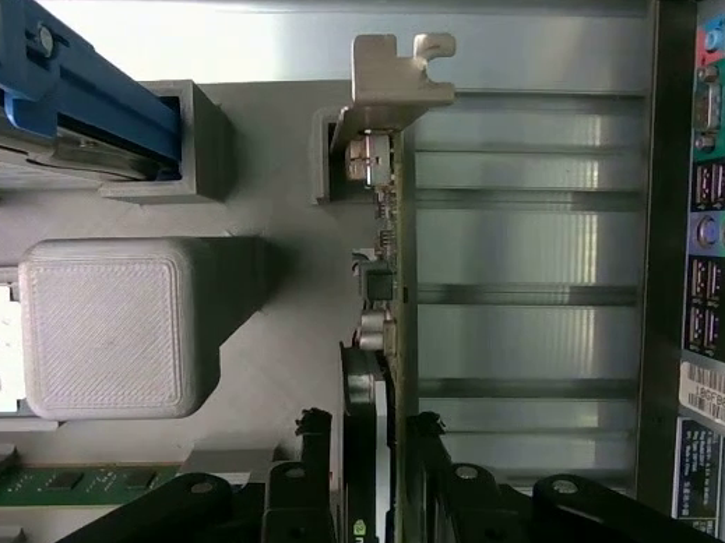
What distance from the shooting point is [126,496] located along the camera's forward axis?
20.3 cm

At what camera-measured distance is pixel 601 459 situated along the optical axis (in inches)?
9.39

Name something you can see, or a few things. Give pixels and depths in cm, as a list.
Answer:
- gpu (382, 275): 15.5 cm

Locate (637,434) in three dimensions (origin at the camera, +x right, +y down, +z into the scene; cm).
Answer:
(11.1, 6.6, 22.7)

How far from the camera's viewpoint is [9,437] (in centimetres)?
22.2

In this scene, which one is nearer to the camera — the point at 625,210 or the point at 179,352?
the point at 179,352

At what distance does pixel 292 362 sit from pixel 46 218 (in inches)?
4.59

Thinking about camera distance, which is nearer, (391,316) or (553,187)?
(391,316)

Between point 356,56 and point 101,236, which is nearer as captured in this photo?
point 356,56

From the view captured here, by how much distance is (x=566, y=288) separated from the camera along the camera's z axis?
0.233 meters

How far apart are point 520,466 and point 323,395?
0.091 metres

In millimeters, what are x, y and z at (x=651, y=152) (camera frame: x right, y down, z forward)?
(111, -46, 214)

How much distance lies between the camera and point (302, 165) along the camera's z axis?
0.221m

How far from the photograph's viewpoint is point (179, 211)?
22.1 cm

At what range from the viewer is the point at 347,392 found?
149 millimetres

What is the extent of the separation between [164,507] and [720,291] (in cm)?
19.6

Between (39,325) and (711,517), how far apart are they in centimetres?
25.4

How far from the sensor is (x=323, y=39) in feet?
0.728
